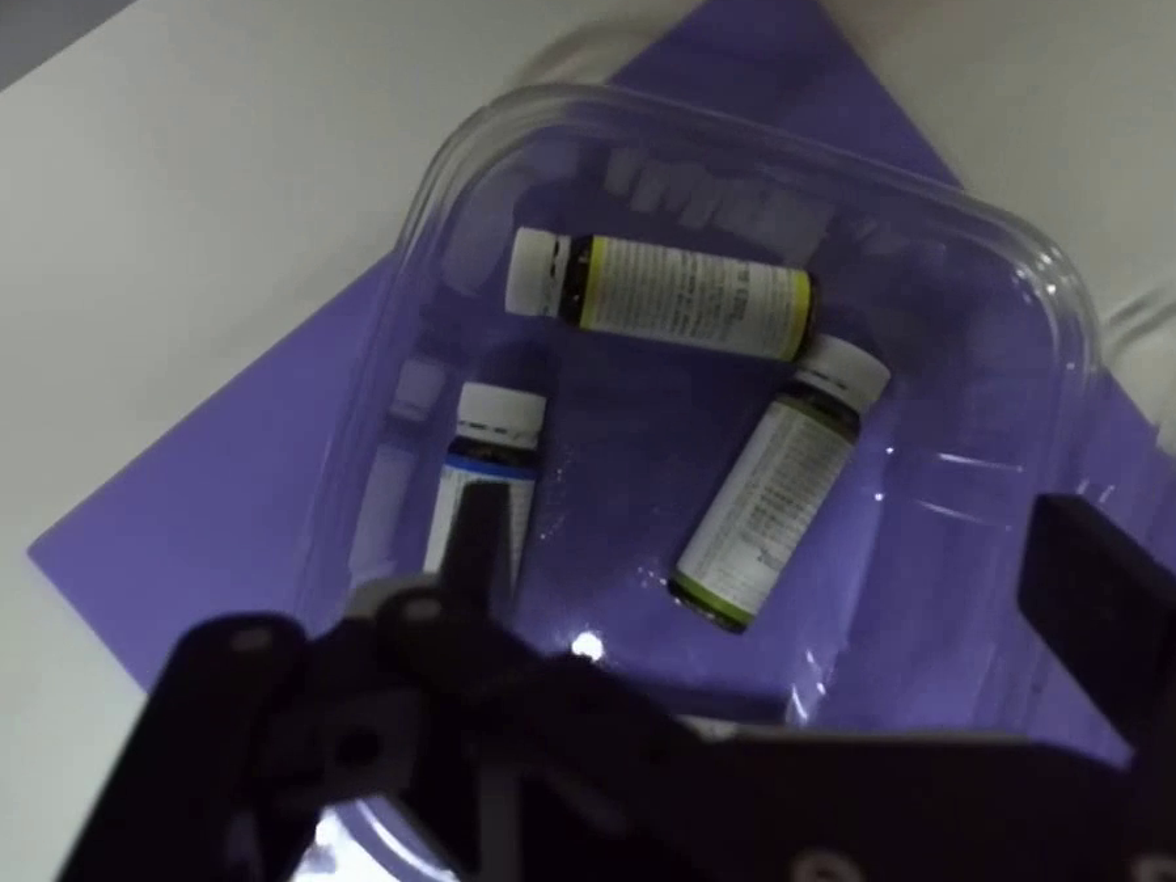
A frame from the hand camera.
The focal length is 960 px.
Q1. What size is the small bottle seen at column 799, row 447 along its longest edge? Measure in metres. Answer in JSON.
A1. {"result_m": 0.079}

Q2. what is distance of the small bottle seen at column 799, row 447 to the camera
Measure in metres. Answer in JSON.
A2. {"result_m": 0.244}

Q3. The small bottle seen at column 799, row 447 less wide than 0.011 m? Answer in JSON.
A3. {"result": false}

